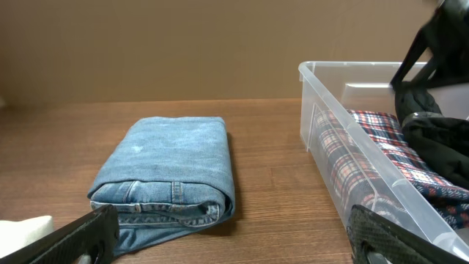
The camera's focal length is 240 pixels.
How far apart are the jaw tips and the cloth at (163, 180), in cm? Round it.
21 cm.
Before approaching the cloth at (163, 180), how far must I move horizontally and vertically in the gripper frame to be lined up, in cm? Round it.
8 cm to the left, then 10 cm down.
